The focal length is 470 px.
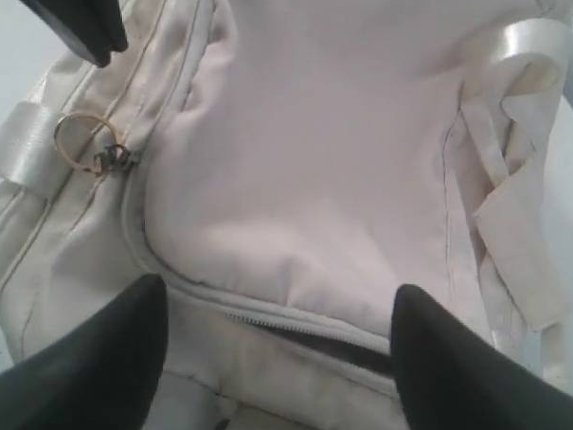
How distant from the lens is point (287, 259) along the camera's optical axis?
19.8 cm

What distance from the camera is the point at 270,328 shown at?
0.649 feet

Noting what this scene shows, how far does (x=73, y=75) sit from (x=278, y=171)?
11.2cm

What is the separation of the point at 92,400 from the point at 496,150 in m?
0.360

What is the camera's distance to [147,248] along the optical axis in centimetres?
19.2

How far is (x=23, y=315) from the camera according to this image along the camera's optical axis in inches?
7.39

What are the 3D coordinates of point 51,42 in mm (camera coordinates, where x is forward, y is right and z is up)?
(378, -193, 142)

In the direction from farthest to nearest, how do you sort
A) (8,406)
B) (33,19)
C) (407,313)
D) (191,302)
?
(33,19) → (191,302) → (407,313) → (8,406)

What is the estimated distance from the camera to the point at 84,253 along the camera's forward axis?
7.40 inches

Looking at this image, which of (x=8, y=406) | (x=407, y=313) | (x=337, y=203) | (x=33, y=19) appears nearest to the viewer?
(x=8, y=406)

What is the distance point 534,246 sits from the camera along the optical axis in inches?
13.95

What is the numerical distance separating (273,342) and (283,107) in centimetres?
13.4

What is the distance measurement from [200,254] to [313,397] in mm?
76

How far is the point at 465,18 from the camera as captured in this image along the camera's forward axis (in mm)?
333

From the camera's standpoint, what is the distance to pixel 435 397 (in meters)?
0.095

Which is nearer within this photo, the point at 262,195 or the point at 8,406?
the point at 8,406

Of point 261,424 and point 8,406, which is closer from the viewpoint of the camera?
point 8,406

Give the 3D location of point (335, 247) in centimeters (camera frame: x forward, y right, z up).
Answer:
(24.4, 2.6, -1.7)

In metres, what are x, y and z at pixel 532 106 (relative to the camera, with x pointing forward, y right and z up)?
(0.415, 0.218, 0.096)

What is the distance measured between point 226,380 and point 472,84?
0.273m

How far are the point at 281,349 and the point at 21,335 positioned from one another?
104mm

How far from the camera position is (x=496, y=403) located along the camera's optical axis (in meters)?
0.072

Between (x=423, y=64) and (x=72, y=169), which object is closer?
(x=72, y=169)
